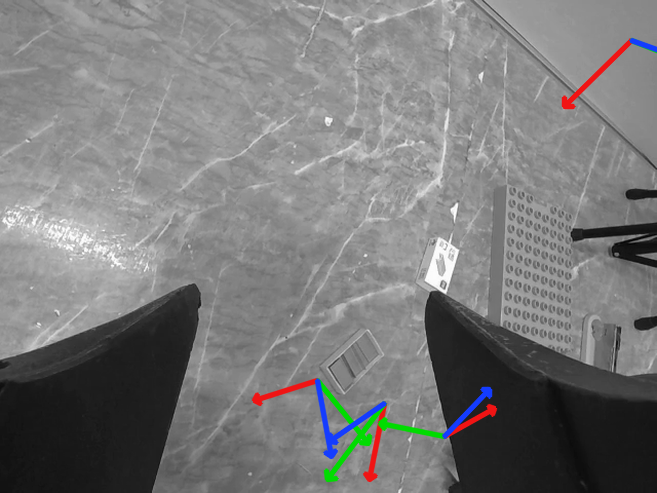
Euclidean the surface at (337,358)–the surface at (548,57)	56cm
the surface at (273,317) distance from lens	34cm
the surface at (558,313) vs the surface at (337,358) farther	the surface at (558,313)
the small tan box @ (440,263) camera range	41cm
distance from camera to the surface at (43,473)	7cm
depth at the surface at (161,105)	32cm
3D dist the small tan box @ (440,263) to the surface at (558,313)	19cm
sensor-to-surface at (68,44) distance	29cm
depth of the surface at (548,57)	59cm
